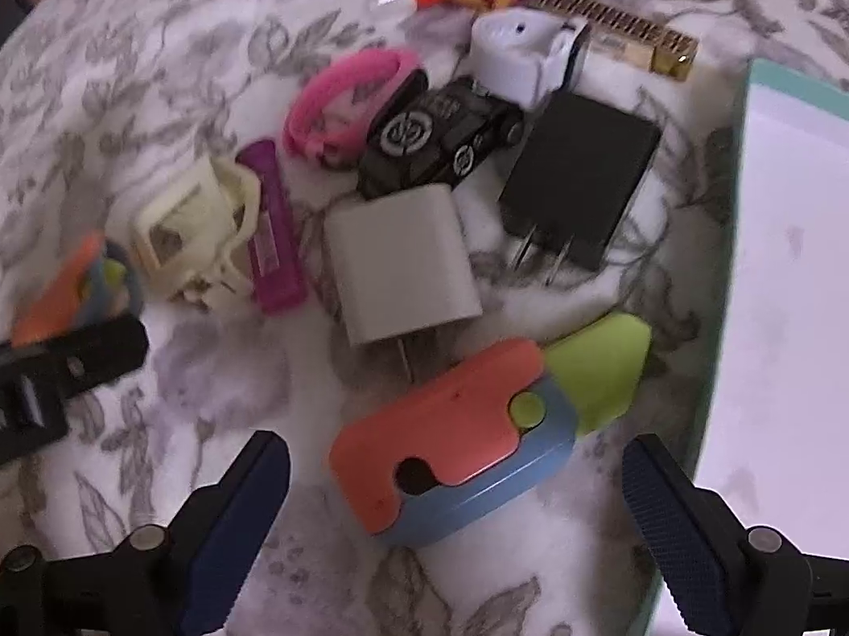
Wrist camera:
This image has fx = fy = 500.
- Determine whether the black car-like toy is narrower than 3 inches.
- yep
